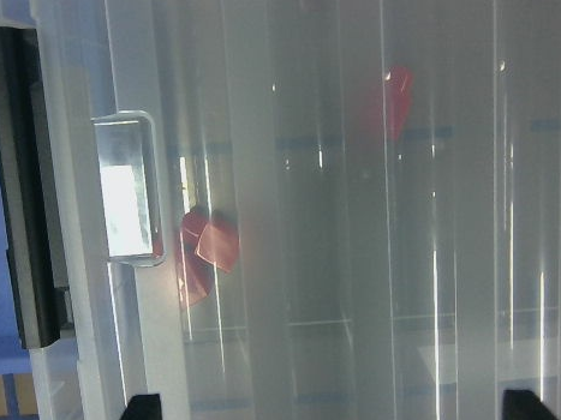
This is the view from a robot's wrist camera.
Query: Tell me how far into the scene point <171, 70> sits, measured from the camera. Reply in plain English.
Result: The depth of point <171, 70> is 11.6 inches.
Query: Give an estimate of the distance between point <77, 187> and point <171, 70>. Reply in plain English.
Result: The real-world distance between point <77, 187> and point <171, 70> is approximately 3.3 inches.
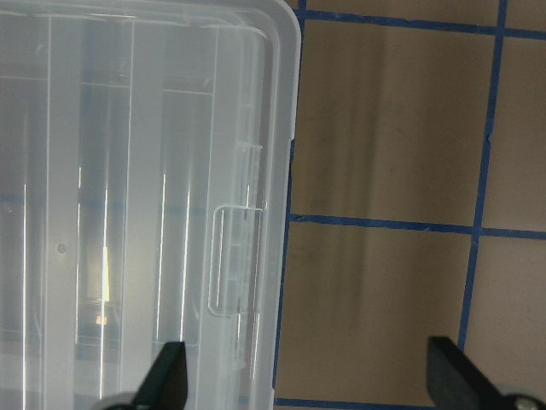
Query: Tell me how far into the scene point <523, 354> sits, measured from the camera. Reply in plain English.
Result: The depth of point <523, 354> is 20.0 inches.
Query: Give an estimate of the distance between point <329, 207> and point <251, 276>. Reply in plain English.
Result: The real-world distance between point <329, 207> and point <251, 276> is approximately 7.0 inches.
